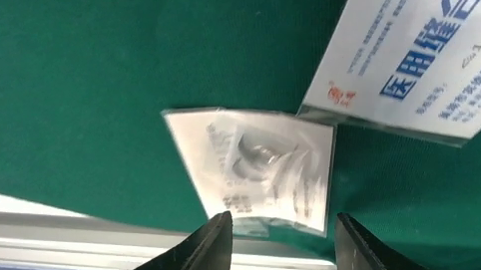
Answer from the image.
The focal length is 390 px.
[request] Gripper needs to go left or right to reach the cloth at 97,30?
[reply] left
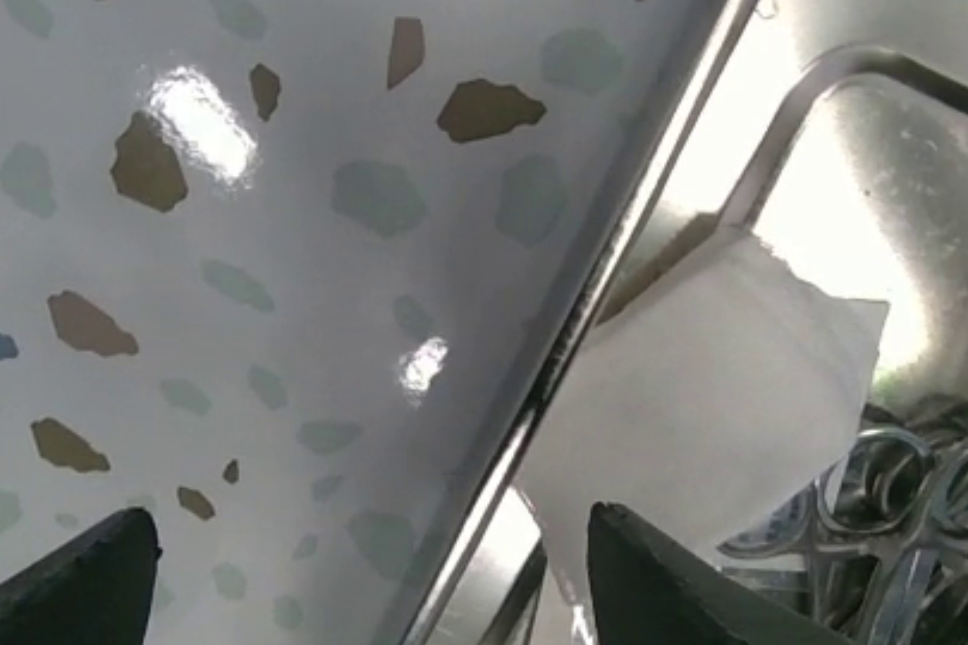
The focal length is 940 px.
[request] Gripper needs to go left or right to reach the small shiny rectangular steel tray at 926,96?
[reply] right
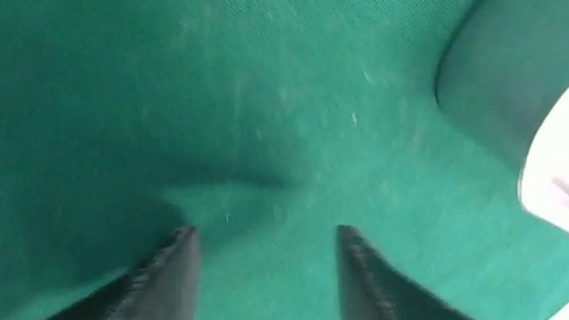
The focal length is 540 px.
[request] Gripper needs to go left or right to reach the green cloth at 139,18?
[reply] left
